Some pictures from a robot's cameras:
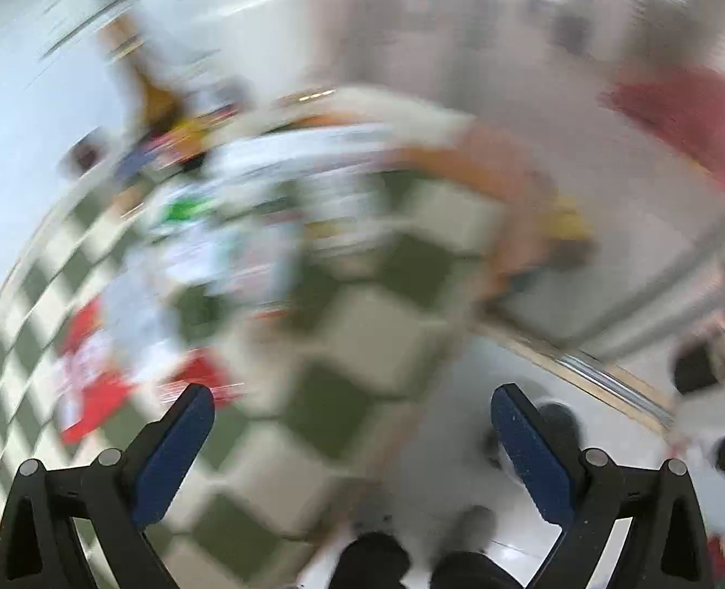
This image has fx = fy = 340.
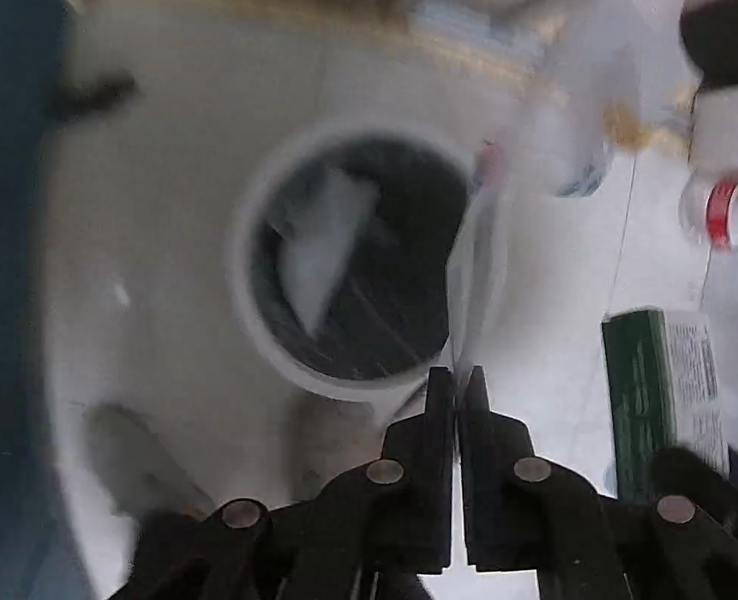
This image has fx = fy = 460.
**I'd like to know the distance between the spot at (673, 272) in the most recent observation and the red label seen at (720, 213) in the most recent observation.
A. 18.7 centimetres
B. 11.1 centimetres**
A

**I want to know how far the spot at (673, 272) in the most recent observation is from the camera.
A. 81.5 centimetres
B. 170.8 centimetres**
A

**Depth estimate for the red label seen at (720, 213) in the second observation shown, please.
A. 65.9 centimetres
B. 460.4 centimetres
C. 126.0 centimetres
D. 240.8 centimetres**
A

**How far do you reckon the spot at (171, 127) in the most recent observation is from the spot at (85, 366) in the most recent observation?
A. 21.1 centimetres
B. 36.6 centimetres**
B

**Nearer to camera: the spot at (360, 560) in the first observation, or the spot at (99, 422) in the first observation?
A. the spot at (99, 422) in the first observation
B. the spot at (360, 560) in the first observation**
A

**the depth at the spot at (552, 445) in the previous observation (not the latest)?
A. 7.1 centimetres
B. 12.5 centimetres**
A

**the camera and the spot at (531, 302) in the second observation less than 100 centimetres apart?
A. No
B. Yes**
B

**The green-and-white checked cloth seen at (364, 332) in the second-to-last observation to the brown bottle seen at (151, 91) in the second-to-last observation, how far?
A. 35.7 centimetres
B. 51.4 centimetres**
A

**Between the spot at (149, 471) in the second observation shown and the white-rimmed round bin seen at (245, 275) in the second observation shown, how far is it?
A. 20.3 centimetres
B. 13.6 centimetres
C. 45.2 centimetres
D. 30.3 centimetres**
C

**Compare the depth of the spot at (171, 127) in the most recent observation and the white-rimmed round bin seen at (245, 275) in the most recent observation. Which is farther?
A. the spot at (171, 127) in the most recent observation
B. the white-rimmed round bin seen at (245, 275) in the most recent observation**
A

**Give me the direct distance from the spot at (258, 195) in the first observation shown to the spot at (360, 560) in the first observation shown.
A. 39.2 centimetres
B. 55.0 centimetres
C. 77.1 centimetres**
C

